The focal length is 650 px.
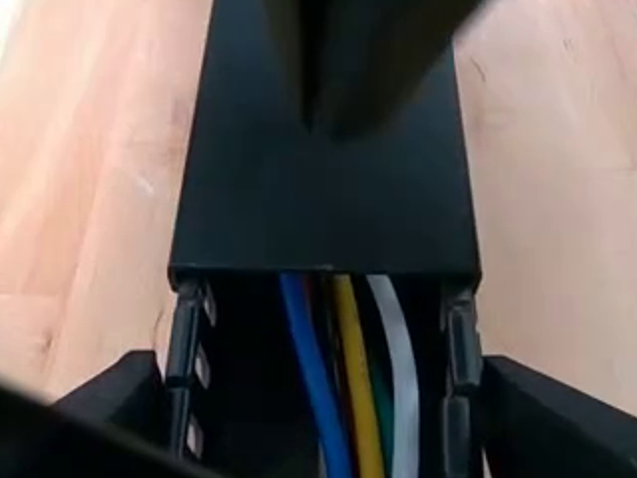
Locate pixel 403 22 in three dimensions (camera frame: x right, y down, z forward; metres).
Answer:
(0.010, -0.025, 0.078)

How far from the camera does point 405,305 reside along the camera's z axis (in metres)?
0.114

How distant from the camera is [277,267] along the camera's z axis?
0.105 metres

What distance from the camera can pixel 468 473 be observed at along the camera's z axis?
0.093m

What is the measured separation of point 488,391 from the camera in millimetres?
101

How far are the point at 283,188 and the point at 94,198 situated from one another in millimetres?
82

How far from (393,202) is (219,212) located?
3.0 centimetres

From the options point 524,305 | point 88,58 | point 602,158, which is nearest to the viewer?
point 524,305

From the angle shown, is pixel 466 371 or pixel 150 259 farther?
pixel 150 259

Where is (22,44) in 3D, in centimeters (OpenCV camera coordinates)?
(-9.9, -6.5, 21.2)

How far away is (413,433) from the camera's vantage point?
103 mm

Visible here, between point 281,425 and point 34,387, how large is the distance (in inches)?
2.56

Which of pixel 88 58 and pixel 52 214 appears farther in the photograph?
pixel 88 58

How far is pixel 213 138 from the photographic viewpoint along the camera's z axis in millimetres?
120

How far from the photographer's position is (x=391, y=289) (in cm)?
11.2

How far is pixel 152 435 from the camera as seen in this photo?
93mm

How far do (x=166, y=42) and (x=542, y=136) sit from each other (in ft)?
0.393

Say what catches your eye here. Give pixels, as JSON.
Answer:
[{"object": "cables", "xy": [361, 409]}]
